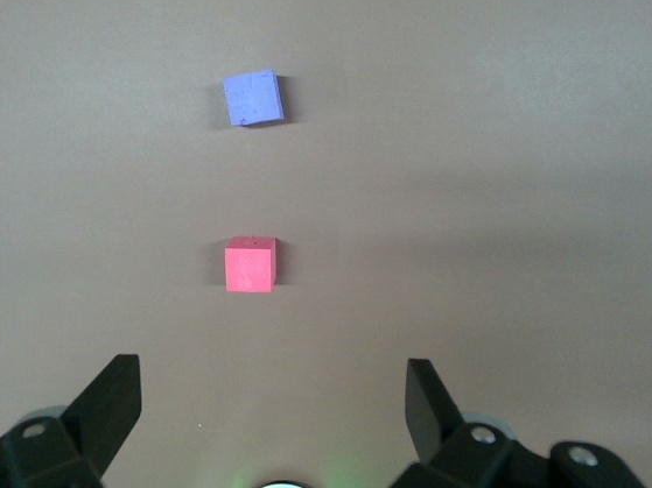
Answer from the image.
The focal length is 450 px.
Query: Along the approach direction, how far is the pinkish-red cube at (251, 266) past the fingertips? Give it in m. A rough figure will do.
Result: 0.42
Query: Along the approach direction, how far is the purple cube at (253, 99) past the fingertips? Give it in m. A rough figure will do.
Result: 0.40
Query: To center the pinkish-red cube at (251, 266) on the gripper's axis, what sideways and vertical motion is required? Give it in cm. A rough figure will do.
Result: 6 left and 4 down
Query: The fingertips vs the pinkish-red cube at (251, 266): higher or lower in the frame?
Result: lower
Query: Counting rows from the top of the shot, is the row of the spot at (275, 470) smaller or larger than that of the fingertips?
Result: larger
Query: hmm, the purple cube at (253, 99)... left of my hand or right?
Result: left
